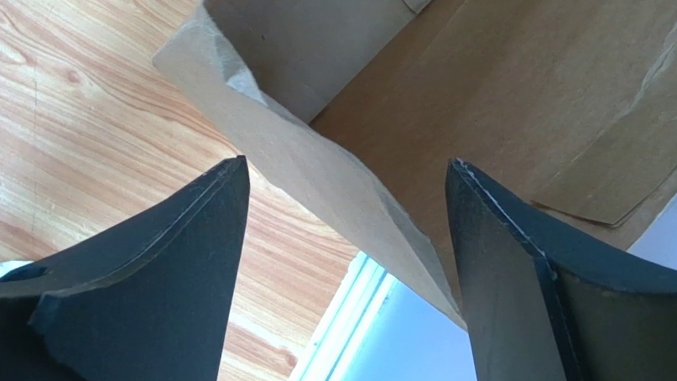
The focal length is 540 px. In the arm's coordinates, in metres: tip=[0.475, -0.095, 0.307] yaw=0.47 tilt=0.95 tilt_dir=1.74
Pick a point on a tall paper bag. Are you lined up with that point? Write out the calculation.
Tall paper bag: at (575, 39)
Spot straight below the gripper: (208, 137)
Error right in the image ≈ 0.147 m
Error up in the image ≈ 0.054 m
Image right, in the arm's axes = (cos(yaw), sin(yaw)) = (cos(0.47), sin(0.47)) = (0.892, 0.453)
Image up, in the arm's axes = (-sin(yaw), cos(yaw)) = (-0.453, 0.892)
Move = error right * image right + error up * image up = 0.147 * (0.892, 0.453) + 0.054 * (-0.453, 0.892) = (0.107, 0.115) m
Target = tip + move = (0.475, -0.095) + (0.107, 0.115) = (0.582, 0.020) m
Length of the move = sqrt(0.107^2 + 0.115^2) = 0.157 m
Lined up (within 0.02 m)? 0.157 >= 0.02, so no
